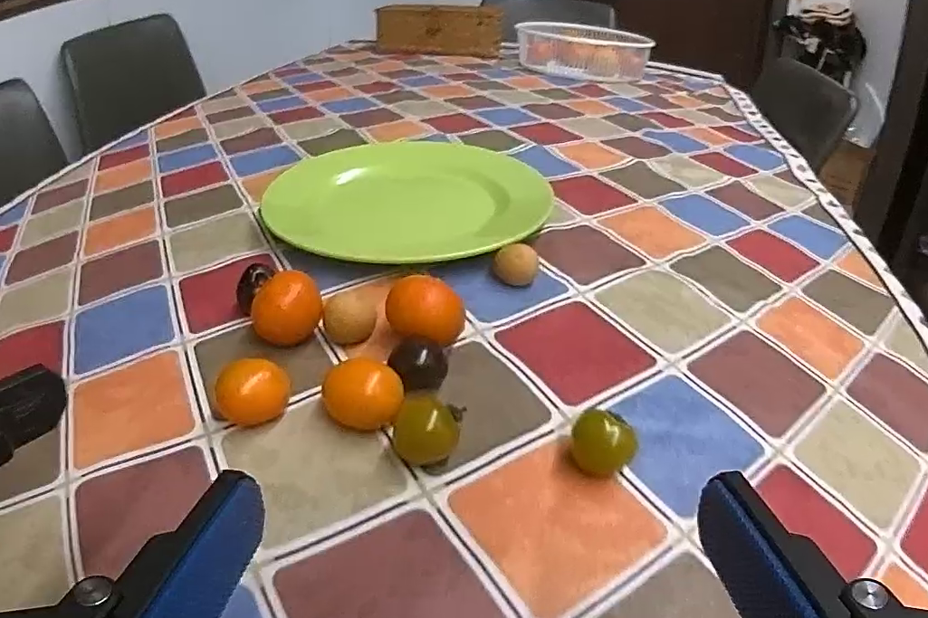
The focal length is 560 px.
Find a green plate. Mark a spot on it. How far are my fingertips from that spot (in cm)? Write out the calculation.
Where the fingertips would meet: pixel (485, 464), depth ≈ 12.9 cm
Green plate: pixel (399, 200), depth ≈ 43.1 cm
Forward = object depth - fingertip depth = 43.1 - 12.9 = 30.2 cm
Right of the fingertips ≈ -6.5 cm
Down from the fingertips ≈ -12.3 cm
Straight-line distance = sqrt(forward^2 + right^2 + down^2) = sqrt(30.2^2 + (-6.5)^2 + (-12.3)^2) = 33.3 cm
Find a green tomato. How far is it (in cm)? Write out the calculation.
Location: (606, 441)
Edges: (582, 470), (620, 417)
Size in pixels = sqrt((620 - 582)^2 + (470 - 417)^2) = 65 px
Real size ≈ 2.7 cm
Depth = focal length * real size / size in pixels = 560 * 2.7 / 65 = 23.3 cm
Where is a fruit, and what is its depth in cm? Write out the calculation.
Location: (425, 306)
Edges: (387, 297), (463, 318)
Size in pixels = sqrt((463 - 387)^2 + (318 - 297)^2) = 79 px
Real size ≈ 4.0 cm
Depth = focal length * real size / size in pixels = 560 * 4.0 / 79 = 28.4 cm
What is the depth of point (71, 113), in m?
0.933
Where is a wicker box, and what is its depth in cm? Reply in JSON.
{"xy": [405, 28], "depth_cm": 102.2}
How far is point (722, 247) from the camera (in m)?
0.409
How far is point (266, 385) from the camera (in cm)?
23.3
